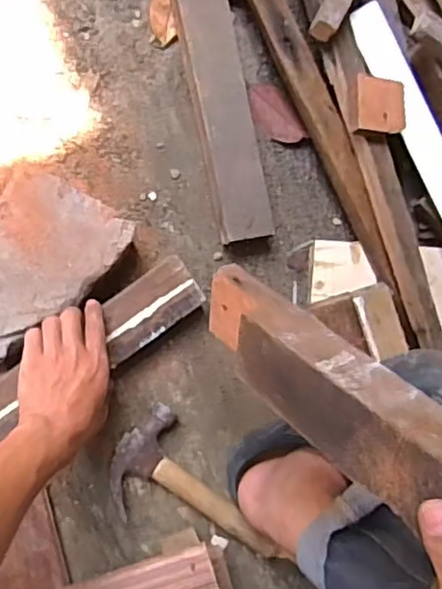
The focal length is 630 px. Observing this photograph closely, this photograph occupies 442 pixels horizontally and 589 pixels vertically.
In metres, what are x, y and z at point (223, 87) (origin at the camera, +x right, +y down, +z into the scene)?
(0.000, -0.221, 0.694)

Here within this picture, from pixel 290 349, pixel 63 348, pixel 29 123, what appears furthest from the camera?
pixel 29 123

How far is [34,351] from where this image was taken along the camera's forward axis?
574 mm

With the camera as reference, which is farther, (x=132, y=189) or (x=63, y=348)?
(x=132, y=189)

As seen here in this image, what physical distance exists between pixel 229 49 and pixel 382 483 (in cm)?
50.0

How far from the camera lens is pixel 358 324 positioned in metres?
0.685

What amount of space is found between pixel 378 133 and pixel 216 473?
412 mm

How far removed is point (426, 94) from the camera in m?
0.724

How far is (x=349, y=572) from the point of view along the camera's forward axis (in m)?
0.529

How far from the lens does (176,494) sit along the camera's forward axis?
693mm

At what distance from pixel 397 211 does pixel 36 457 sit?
446 millimetres

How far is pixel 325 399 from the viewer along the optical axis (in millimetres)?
398

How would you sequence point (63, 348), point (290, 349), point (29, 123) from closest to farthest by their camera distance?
1. point (290, 349)
2. point (63, 348)
3. point (29, 123)

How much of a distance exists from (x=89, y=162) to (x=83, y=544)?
1.420ft

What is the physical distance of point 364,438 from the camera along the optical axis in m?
0.380

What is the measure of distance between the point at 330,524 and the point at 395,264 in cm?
29.3

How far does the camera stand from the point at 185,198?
0.718 meters

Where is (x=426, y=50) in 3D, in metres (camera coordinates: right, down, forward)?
(0.215, -0.257, 0.708)

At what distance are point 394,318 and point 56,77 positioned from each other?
453mm

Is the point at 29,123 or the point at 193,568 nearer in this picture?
the point at 193,568

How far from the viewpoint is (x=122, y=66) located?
2.347 feet

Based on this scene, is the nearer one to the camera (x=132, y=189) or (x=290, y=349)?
(x=290, y=349)

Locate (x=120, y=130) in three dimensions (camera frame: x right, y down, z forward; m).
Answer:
(-0.115, -0.183, 0.711)
